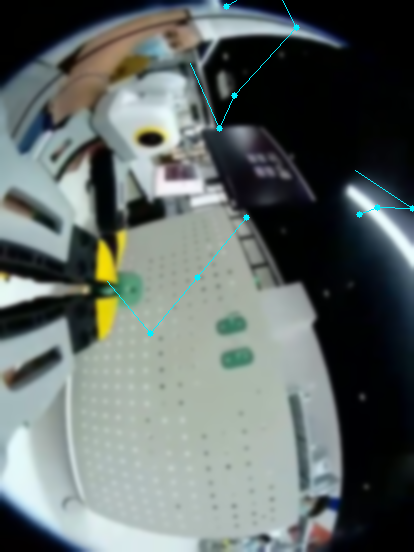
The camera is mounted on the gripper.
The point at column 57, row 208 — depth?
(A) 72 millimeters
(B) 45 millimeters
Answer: B
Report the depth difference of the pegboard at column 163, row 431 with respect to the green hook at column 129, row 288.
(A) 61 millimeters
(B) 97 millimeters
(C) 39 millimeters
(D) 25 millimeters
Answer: A
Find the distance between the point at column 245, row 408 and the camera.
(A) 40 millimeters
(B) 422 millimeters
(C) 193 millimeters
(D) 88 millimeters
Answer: C
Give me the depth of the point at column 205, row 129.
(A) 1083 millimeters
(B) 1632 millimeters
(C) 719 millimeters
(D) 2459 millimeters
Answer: C
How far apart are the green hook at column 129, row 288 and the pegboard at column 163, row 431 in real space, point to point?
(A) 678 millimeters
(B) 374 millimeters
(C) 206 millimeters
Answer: C
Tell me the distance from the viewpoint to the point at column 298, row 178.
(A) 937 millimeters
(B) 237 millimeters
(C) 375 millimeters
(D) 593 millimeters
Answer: D
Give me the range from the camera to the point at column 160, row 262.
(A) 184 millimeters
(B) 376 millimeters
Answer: B
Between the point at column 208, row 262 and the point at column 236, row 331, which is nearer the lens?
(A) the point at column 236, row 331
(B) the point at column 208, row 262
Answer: A
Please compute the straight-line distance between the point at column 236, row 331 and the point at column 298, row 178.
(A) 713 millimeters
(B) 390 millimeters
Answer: A
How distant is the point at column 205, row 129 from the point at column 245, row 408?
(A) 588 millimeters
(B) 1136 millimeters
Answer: B
